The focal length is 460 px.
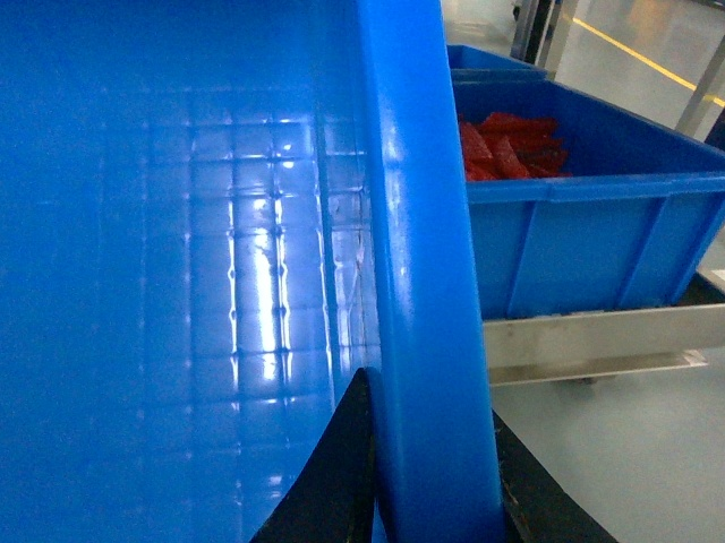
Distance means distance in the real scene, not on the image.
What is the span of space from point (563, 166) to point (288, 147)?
68.4cm

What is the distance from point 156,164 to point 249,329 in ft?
0.32

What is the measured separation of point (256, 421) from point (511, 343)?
37.6 centimetres

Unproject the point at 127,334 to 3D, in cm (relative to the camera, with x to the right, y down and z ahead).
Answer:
(-11.4, 2.5, 21.2)

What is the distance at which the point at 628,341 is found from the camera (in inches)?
21.43

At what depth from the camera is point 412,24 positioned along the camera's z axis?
84 mm

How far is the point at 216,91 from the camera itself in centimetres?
23.9

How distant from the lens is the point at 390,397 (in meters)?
0.07

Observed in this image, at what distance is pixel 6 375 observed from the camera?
0.660ft

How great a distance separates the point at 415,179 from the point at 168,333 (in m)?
0.18

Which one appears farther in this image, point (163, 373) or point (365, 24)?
point (163, 373)

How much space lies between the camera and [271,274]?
0.22 meters

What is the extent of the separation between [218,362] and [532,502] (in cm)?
17.7

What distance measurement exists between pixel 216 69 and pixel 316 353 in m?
0.16

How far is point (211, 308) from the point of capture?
0.22m

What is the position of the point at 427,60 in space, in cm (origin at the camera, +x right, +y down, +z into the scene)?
(1.0, -4.0, 8.2)

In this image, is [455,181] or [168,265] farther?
[168,265]

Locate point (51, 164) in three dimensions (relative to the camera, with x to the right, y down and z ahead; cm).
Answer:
(-16.1, -5.9, 22.7)

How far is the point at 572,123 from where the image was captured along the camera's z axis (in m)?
0.79

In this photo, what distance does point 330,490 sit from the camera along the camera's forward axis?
0.208 feet

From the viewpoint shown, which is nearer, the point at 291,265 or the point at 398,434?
the point at 398,434
